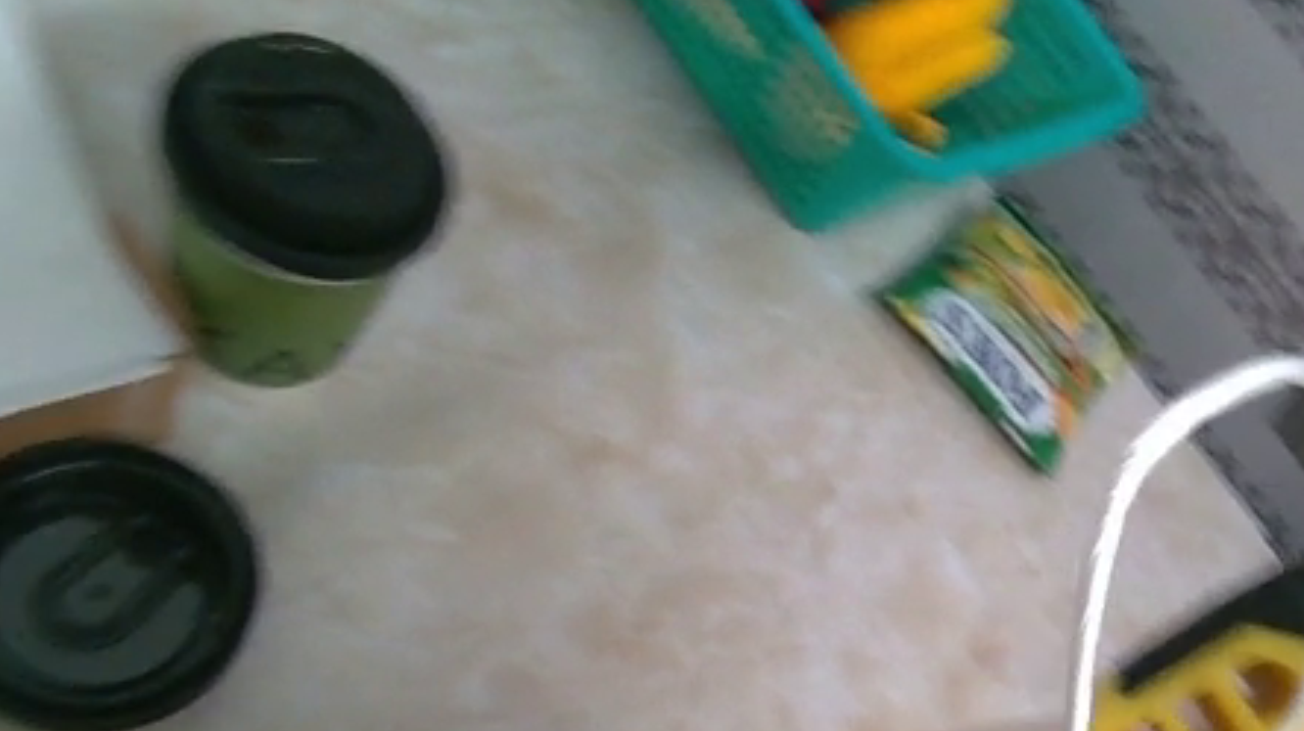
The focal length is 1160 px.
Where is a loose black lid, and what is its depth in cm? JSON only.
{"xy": [89, 582], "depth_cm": 35.9}
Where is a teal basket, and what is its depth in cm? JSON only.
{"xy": [750, 63], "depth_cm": 60.3}
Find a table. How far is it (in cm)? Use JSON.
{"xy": [662, 459], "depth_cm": 52.2}
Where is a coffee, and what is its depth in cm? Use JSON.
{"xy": [303, 195], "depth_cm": 34.0}
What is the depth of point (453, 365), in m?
0.486
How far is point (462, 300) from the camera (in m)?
0.502
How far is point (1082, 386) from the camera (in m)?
0.688
